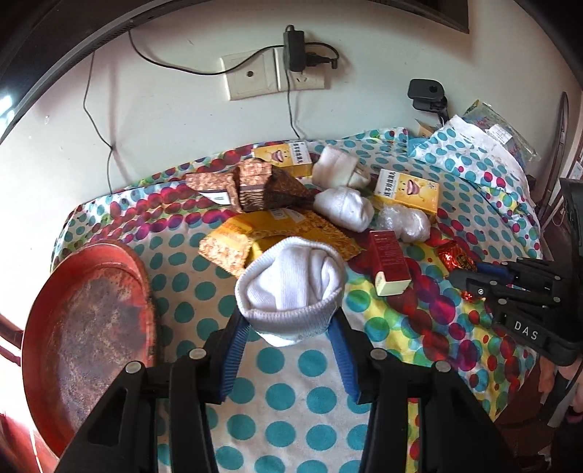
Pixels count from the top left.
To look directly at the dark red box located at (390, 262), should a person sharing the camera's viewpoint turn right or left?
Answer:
Right
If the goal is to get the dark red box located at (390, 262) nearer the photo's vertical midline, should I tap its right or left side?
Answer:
Right
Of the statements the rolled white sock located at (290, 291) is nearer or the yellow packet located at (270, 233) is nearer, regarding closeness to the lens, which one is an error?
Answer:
The yellow packet is nearer
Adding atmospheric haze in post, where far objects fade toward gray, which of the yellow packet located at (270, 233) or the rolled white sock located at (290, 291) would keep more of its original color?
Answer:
The rolled white sock
